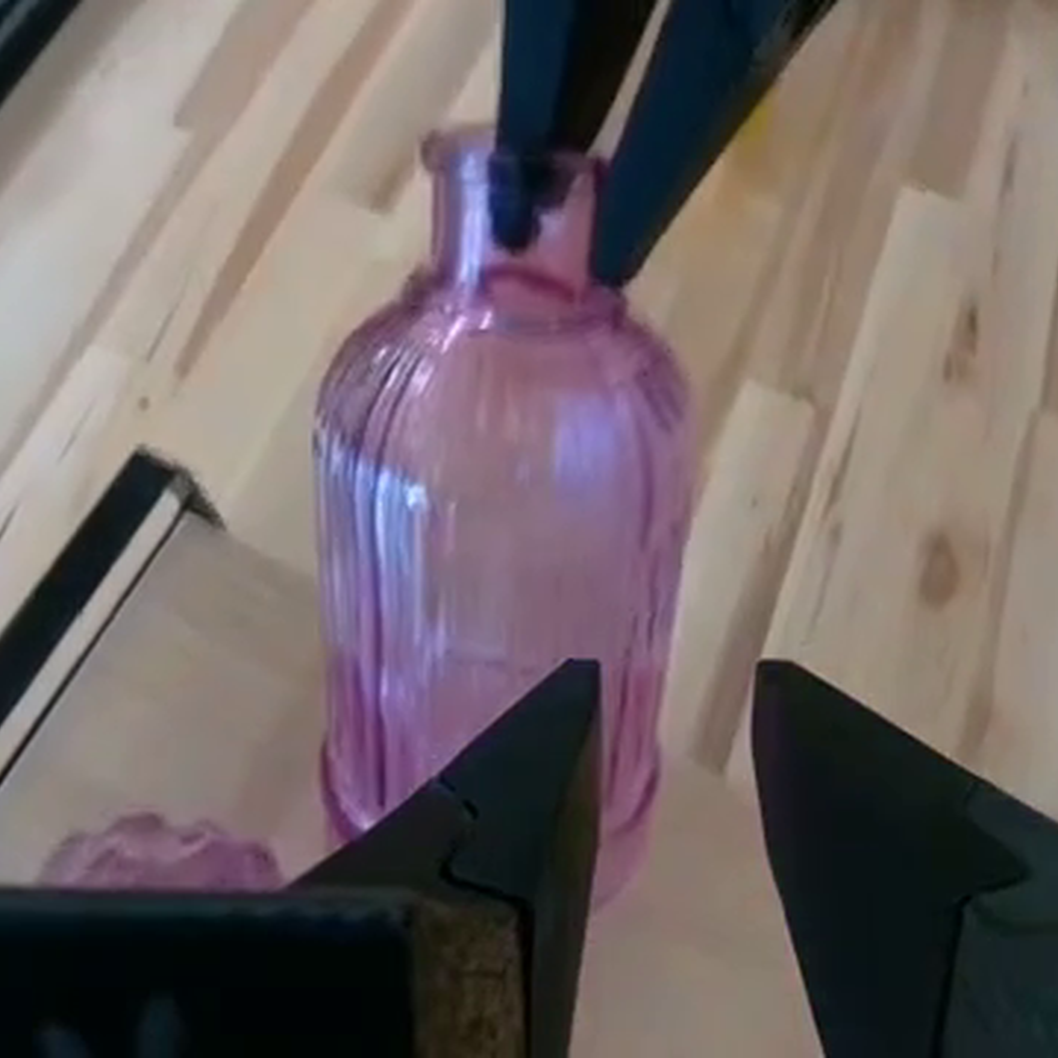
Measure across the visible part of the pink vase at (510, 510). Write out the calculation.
Actual span ≈ 5.5 cm
Edge pixels: (320, 487), (687, 532)
Span in the image = √((687 − 320)² + (532 − 487)²) = 370 px
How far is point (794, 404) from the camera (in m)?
0.434
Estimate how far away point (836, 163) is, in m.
0.484
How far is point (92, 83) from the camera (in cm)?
44.2
